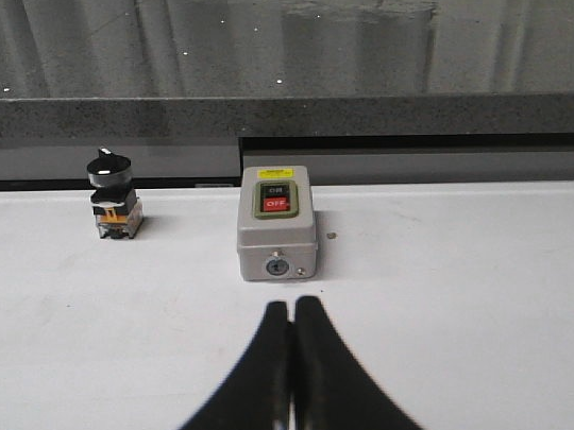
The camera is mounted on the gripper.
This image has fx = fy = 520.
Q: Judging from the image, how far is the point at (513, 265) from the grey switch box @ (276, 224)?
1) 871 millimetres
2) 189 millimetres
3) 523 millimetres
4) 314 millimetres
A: 2
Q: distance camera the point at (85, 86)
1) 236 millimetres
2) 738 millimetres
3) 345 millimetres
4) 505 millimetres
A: 4
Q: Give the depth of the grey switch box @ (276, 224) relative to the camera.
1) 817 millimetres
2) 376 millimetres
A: 2
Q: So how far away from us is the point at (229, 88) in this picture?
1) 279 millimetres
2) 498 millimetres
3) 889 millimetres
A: 2
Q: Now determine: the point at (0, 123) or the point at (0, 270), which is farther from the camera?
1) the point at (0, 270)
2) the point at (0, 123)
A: 2
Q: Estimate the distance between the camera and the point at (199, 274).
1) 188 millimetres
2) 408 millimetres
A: 2
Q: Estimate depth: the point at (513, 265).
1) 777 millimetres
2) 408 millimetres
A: 2
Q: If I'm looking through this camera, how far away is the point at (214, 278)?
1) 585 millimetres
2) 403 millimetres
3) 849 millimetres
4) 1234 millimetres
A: 2
